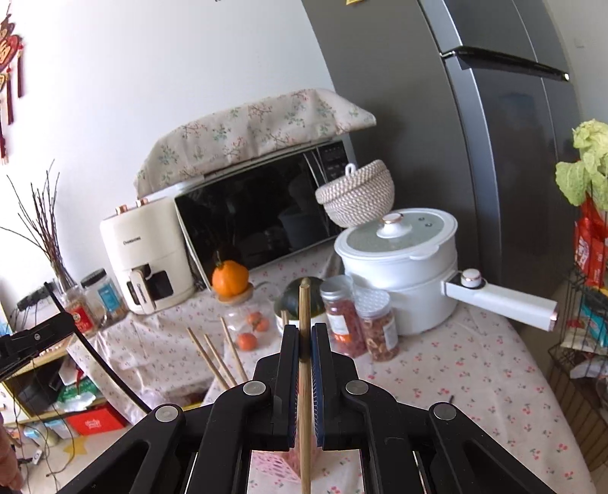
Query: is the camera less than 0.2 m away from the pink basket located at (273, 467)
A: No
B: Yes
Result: A: No
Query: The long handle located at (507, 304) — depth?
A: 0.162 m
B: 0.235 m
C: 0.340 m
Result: C: 0.340 m
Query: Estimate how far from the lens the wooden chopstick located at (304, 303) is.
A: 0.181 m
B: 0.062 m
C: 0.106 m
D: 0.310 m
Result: C: 0.106 m
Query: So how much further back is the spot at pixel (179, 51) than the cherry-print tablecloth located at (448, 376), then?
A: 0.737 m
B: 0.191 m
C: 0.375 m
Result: C: 0.375 m
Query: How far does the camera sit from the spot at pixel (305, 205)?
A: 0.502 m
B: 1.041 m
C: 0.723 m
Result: C: 0.723 m
